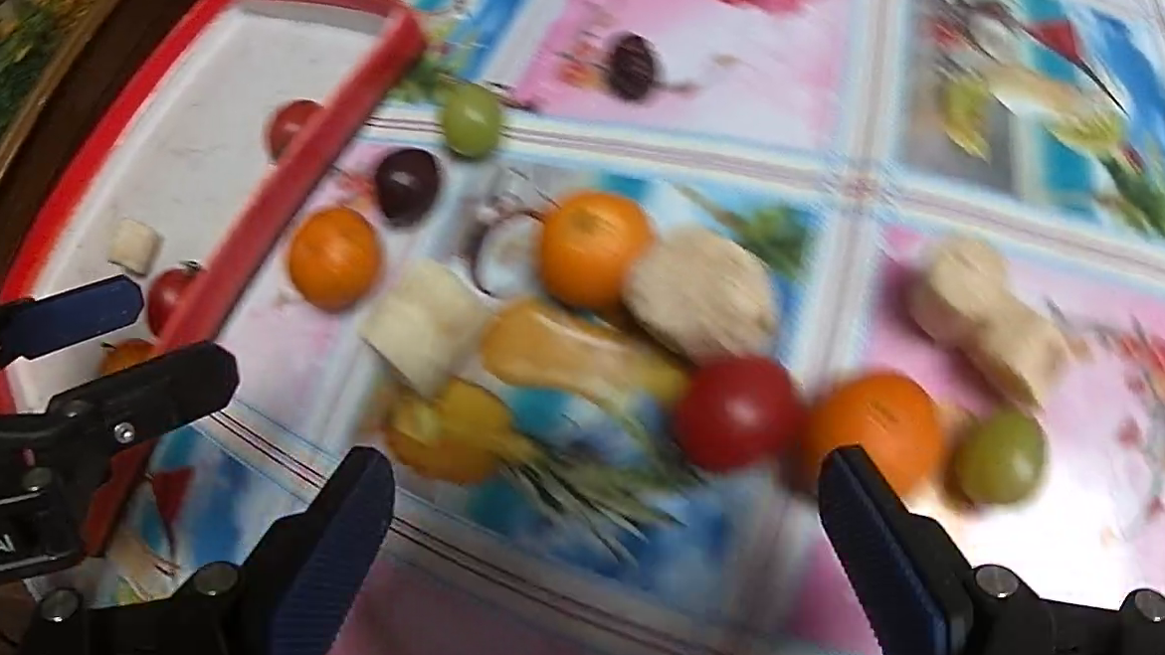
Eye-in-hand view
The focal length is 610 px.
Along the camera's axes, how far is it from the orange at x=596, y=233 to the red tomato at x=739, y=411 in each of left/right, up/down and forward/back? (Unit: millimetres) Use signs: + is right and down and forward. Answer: (+33, +43, -28)
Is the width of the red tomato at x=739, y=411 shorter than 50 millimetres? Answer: Yes.
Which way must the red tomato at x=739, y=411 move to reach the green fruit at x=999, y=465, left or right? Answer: right
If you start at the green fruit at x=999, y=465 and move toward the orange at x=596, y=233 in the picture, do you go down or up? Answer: up
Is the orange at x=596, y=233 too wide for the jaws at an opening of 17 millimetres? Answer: Yes.
